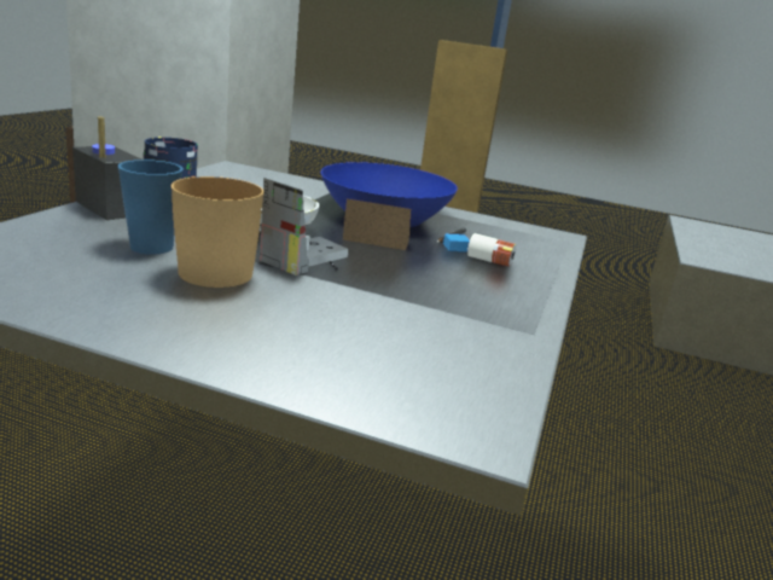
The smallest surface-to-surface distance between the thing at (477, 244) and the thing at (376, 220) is 88 mm.
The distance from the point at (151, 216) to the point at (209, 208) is 129 mm.
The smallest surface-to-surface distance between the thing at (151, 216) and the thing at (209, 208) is 28 mm.
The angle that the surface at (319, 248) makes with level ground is 2°.
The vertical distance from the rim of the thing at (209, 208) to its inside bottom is 96 mm.
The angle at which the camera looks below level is 22°.
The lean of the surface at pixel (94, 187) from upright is 0°.
